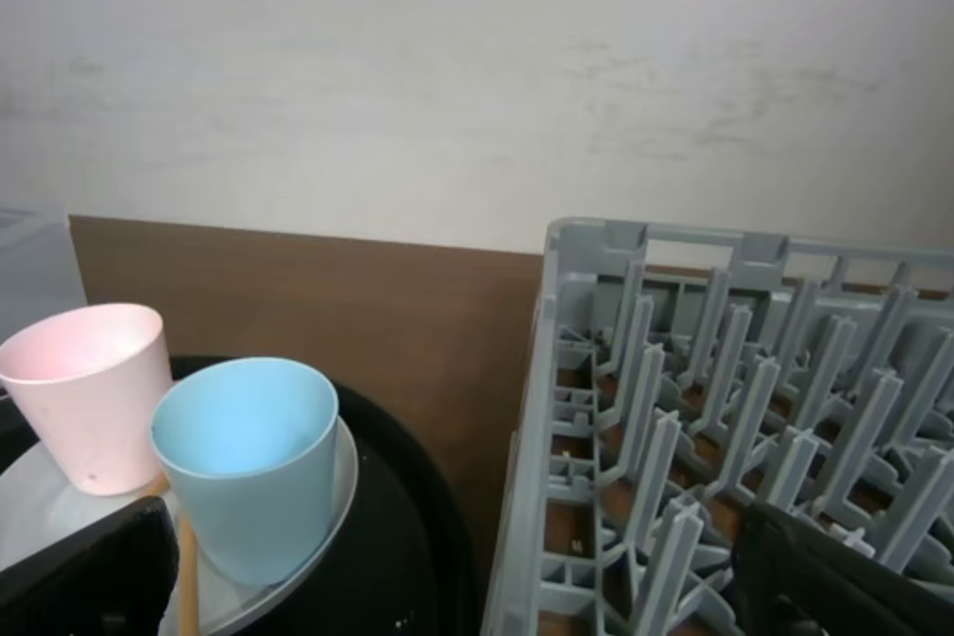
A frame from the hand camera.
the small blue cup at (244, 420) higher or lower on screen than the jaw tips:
higher
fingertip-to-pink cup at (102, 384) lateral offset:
left 16.2 centimeters
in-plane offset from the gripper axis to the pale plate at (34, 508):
left 21.6 centimeters, down 14.3 centimeters
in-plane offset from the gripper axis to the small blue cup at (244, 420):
left 9.8 centimeters, down 8.9 centimeters
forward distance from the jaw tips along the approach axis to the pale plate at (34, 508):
15.6 centimeters
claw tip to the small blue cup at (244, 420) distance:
20.8 centimeters
